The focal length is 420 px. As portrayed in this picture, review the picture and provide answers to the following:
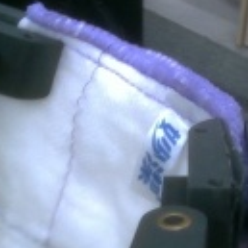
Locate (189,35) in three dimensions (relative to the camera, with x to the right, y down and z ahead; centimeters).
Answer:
(29.6, -39.8, 186.1)

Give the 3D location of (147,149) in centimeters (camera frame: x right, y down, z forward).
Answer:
(0.7, 0.7, 11.5)

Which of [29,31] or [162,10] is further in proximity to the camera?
[162,10]

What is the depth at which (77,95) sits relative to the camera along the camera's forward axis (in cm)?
13.6

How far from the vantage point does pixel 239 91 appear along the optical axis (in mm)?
1560

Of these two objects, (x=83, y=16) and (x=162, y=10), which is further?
(x=162, y=10)

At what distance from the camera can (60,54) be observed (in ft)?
0.456

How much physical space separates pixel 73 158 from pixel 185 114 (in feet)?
0.150

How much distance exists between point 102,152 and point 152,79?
0.028 m

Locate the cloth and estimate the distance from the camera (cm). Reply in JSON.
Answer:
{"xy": [75, 174], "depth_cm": 13.8}

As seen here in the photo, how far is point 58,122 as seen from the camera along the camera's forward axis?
0.141 meters

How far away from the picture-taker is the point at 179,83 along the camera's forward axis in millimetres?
110

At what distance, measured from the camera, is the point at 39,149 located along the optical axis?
148 millimetres

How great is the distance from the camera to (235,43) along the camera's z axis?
5.880 feet

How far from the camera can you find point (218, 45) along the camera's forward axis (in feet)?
5.885

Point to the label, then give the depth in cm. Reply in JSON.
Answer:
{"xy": [162, 154], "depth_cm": 11.0}

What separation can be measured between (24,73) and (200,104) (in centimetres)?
6.0

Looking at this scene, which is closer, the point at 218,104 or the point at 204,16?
the point at 218,104

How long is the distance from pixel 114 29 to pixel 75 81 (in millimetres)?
1495
